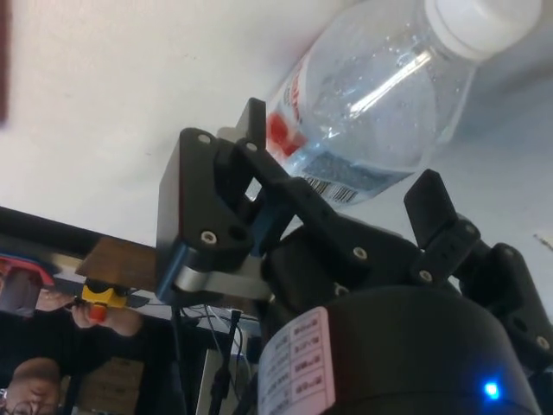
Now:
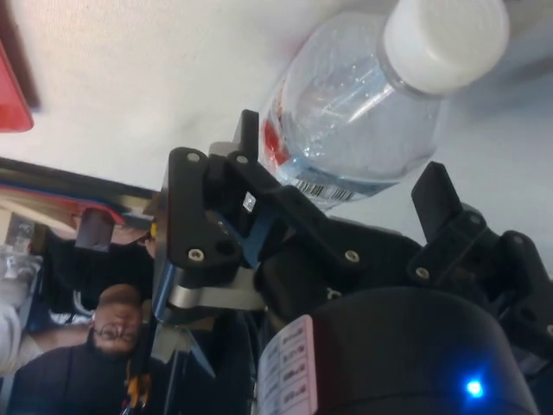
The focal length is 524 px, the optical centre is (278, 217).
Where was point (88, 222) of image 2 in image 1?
[13, 283]
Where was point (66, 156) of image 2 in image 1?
[16, 188]
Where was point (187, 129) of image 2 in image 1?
[164, 150]
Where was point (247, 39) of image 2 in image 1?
[256, 36]
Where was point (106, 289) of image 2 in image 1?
[23, 363]
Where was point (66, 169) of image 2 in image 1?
[11, 207]
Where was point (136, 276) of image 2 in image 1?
[58, 348]
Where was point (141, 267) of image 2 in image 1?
[63, 339]
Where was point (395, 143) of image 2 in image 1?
[420, 119]
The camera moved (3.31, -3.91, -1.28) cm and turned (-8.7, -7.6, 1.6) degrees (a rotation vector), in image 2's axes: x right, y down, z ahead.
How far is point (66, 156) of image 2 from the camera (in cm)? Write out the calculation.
Match in image 1: (16, 188)
Lens distortion: small
With the camera's turn undone = (16, 188) rotated by (8.7, 7.6, -1.6) degrees = (92, 117)
Disparity in y = 117 - 156 = -39 px
Pixels from centre = 117 - 217 = -100 px
Depth = (focal length * move down - pixels from centre * move ahead) / disparity = (524 * (-3.91) - (-100) * (-1.28)) / (-39) = (-2048.84 - 128) / (-39) = -2176.84 / (-39) = 55.8 cm
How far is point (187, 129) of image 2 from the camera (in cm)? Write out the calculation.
Match in image 1: (164, 150)
Lens distortion: small
With the camera's turn undone = (164, 150) rotated by (8.7, 7.6, -1.6) degrees = (230, 71)
Disparity in y = 71 - 129 = -58 px
Pixels from centre = 71 - 217 = -146 px
Depth = (focal length * move down - pixels from centre * move ahead) / disparity = (524 * (-3.91) - (-146) * (-1.28)) / (-58) = (-2048.84 - 186.88) / (-58) = -2235.72 / (-58) = 38.5 cm
